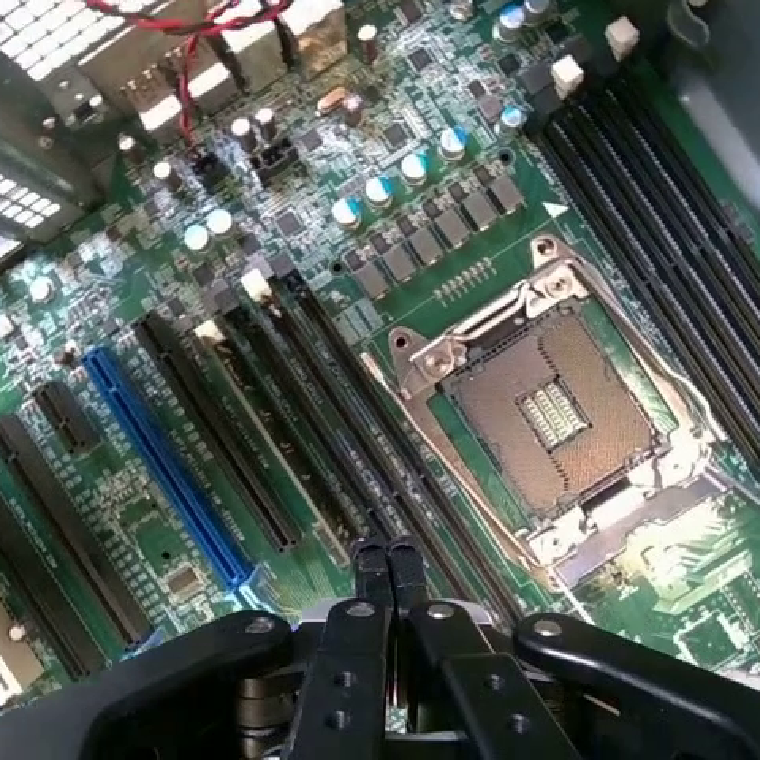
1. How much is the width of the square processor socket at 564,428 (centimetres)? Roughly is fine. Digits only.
5
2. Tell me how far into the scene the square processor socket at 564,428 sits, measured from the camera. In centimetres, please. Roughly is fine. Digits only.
21
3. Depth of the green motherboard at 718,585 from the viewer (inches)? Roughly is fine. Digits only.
8
